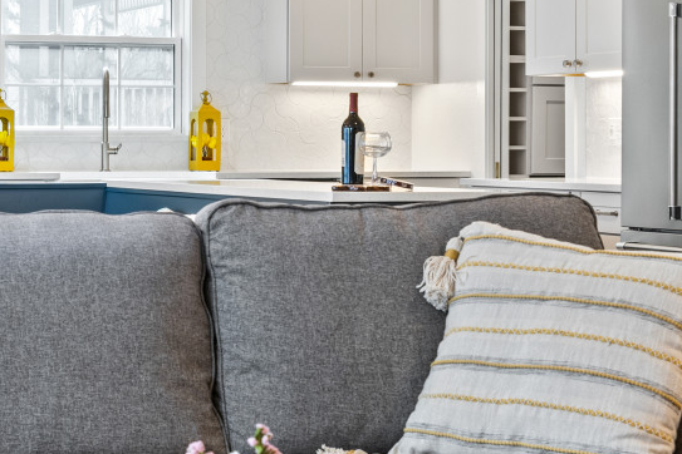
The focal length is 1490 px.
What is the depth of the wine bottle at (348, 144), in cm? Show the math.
Opposite edges: (354, 92), (352, 184)
Real size ≈ 30.6 cm
Size in pixels = sqrt((354 - 352)^2 + (184 - 92)^2) = 92 px
Depth = focal length * real size / size in pixels = 1490 * 30.6 / 92 = 495.6 cm
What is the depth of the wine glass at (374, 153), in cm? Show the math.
Opposite edges: (373, 133), (373, 183)
Real size ≈ 16.0 cm
Size in pixels = 183 - 133 = 50 px
Depth = focal length * real size / size in pixels = 1490 * 16.0 / 50 = 476.8 cm
